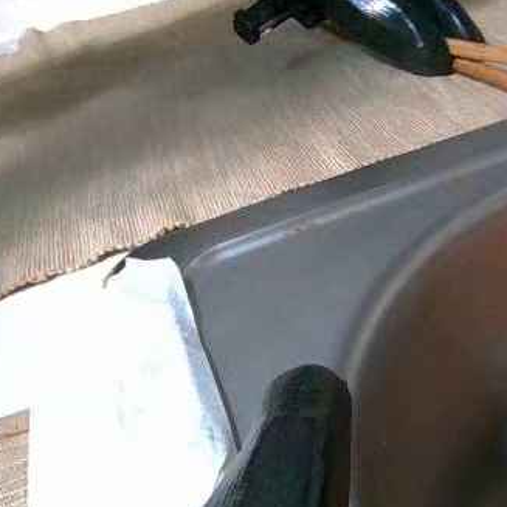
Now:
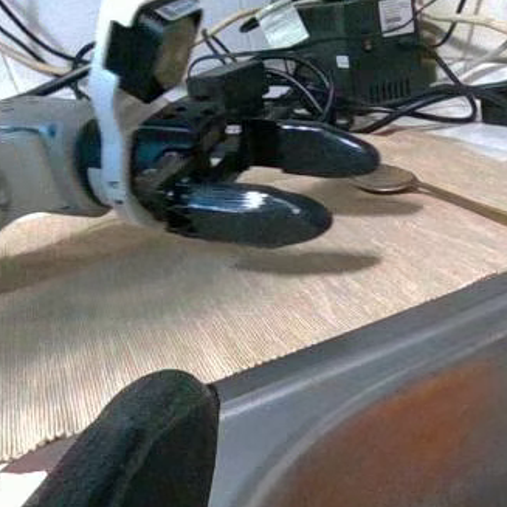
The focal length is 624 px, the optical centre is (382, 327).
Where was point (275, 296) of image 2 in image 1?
[391, 94]
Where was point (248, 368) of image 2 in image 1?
[369, 164]
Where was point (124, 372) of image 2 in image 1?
[237, 170]
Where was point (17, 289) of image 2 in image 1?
[113, 86]
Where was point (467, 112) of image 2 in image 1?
out of view
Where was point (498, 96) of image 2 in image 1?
out of view
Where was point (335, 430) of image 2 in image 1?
[466, 232]
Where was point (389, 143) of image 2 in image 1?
out of view
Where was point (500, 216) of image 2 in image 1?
out of view
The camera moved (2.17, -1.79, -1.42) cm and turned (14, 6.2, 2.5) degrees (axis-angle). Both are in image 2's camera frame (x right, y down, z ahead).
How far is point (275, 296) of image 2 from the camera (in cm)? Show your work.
In image 1: (391, 94)
Lens distortion: small
Corrected for the turn = (391, 94) rotated by (-14, -6.2, -2.5) degrees = (318, 257)
Disparity in x = 318 - 275 = 43 px
Pixels from centre = 318 - 382 = -64 px
Depth = (focal length * move right - pixels from centre * move ahead) / disparity = (624 * 2.17 - (-64) * (-1.42)) / 43 = (1354.08 - 90.88) / 43 = 1263.2 / 43 = 29.4 cm
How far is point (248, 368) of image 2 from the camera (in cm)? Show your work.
In image 1: (369, 164)
Lens distortion: small
Corrected for the turn = (369, 164) rotated by (-14, -6.2, -2.5) degrees = (299, 322)
Disparity in x = 299 - 248 = 51 px
Pixels from centre = 299 - 382 = -83 px
Depth = (focal length * move right - pixels from centre * move ahead) / disparity = (624 * 2.17 - (-83) * (-1.42)) / 51 = (1354.08 - 117.86) / 51 = 1236.22 / 51 = 24.2 cm
